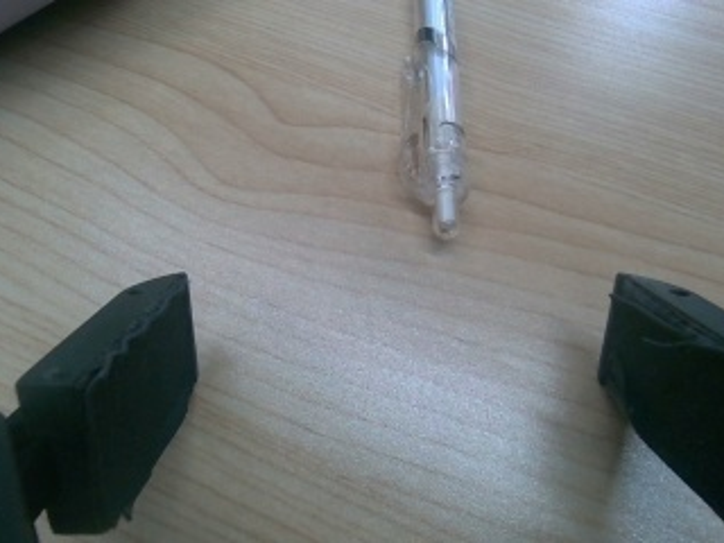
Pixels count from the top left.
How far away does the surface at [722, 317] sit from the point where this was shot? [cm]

7.2cm from the camera.

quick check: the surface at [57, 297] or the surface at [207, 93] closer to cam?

The surface at [57, 297].

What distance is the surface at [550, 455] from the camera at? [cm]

Maybe 9.5cm.

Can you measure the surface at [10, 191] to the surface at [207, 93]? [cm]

Roughly 5.7cm.

